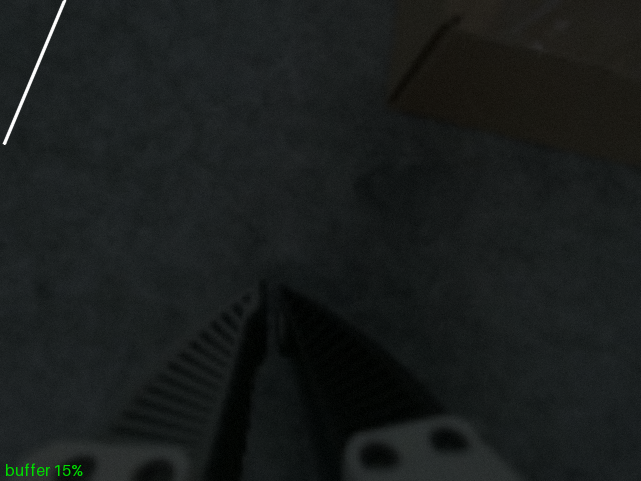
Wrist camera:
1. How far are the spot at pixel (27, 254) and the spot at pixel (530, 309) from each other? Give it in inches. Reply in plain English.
7 inches or so.
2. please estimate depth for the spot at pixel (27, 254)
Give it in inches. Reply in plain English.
6 inches from the camera.
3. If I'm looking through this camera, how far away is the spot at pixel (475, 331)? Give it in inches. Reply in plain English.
I'd estimate 6 inches.
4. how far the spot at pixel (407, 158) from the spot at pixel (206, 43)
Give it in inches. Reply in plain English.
Just about 3 inches.
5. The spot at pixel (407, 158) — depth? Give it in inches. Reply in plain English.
6 inches, roughly.
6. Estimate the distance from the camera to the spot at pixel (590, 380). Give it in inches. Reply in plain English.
6 inches from the camera.
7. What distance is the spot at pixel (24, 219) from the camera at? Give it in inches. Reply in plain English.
Depth: 6 inches.
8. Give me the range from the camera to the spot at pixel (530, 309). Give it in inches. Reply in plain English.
It's 6 inches away.
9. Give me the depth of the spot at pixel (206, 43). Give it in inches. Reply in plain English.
Looks like 6 inches.
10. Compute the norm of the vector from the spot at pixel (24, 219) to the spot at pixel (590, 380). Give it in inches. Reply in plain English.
It's about 8 inches.
